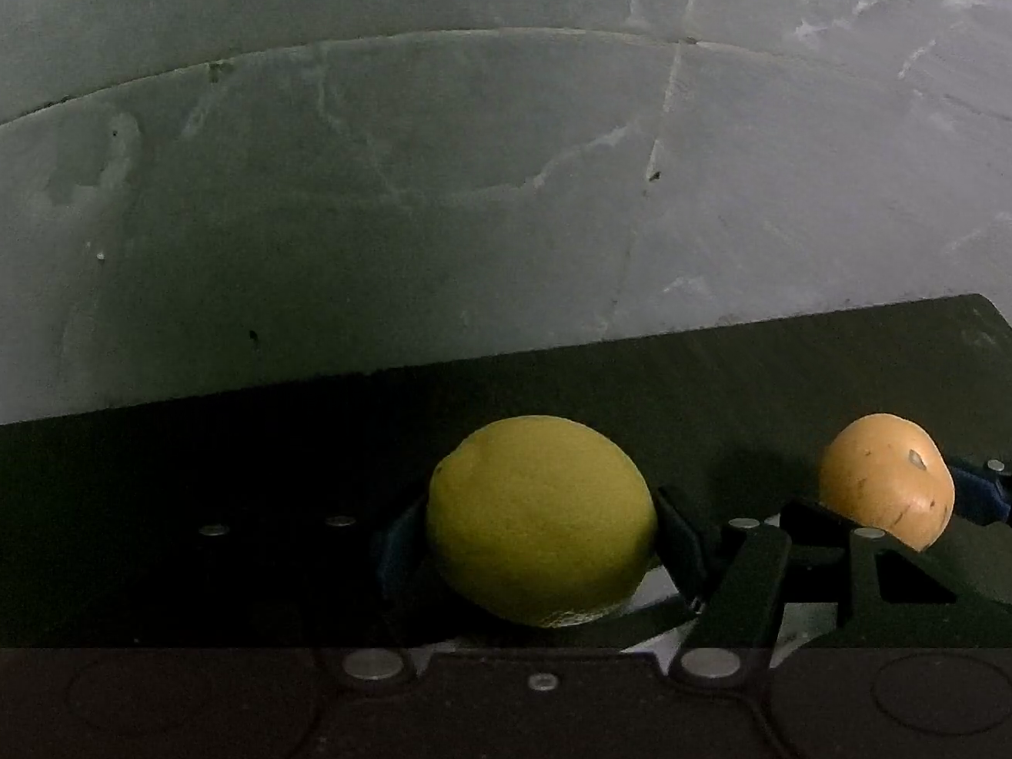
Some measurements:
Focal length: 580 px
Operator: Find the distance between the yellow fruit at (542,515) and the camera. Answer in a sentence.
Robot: The picture puts the yellow fruit at (542,515) at a depth of 11.1 cm.
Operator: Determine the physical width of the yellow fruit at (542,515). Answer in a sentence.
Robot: Width-wise, the yellow fruit at (542,515) comes in at 4.9 cm.
